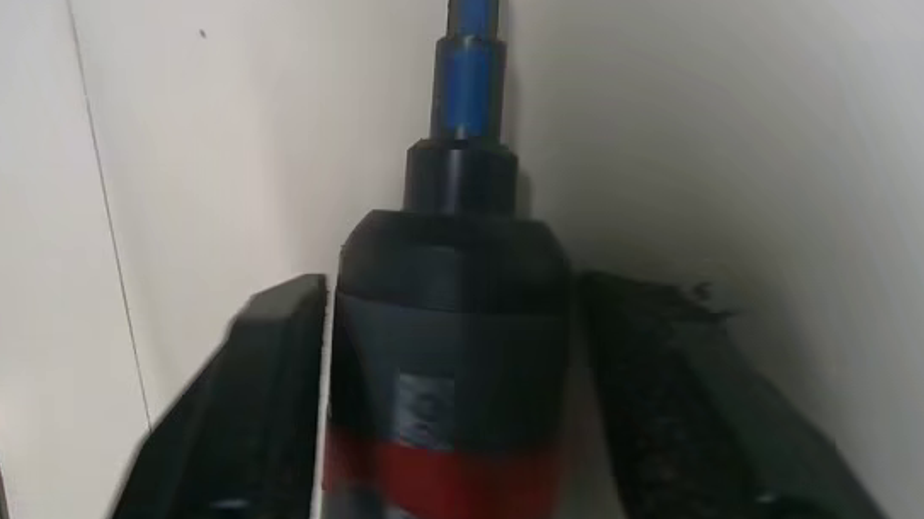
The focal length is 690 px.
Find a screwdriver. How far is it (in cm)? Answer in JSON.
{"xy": [451, 337], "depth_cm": 8.2}
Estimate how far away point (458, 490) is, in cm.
8.2
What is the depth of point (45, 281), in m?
0.171
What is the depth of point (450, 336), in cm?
8.2
